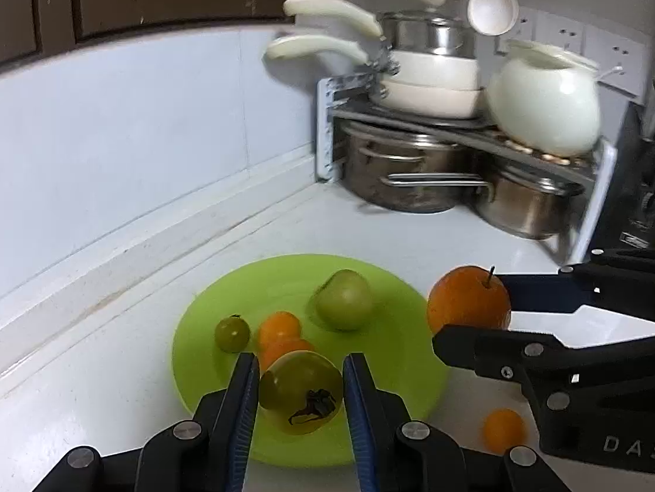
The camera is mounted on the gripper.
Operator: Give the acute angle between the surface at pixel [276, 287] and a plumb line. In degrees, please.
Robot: 73
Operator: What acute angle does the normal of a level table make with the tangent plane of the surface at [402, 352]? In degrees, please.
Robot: 70
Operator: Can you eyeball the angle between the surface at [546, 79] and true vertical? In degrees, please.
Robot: 11
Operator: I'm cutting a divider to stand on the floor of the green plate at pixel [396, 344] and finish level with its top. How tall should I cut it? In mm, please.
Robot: 15
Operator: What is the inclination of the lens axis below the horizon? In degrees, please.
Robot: 33
